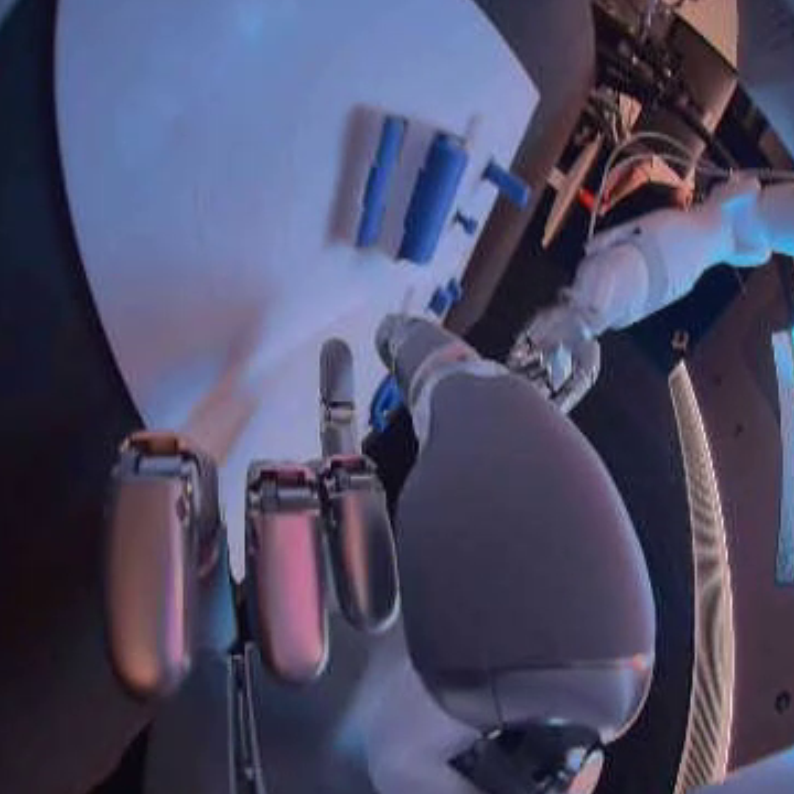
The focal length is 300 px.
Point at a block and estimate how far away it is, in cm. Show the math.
Pixel: (428, 197)
Edge pixels: (412, 262), (453, 136)
Span in pixels = sqrt((453 - 412)^2 + (262 - 136)^2) = 133 px
Actual span: about 6.3 cm
Distance from the camera = focal length * actual span / span in pixels = 300 * 6.3 / 133 = 14.2 cm
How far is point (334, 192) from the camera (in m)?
0.119
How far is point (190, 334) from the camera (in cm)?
9.7
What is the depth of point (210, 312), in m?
0.101
